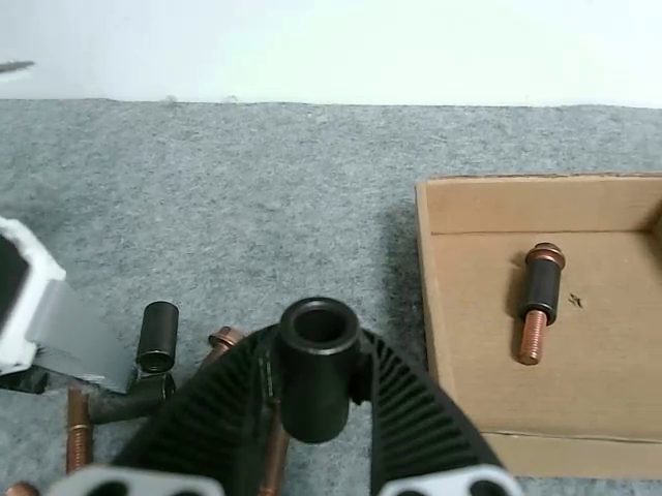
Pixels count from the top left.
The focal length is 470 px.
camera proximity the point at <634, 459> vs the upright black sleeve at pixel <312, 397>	The upright black sleeve at pixel <312, 397>.
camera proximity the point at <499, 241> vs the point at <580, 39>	The point at <499, 241>.
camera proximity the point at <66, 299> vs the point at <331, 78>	The point at <66, 299>.
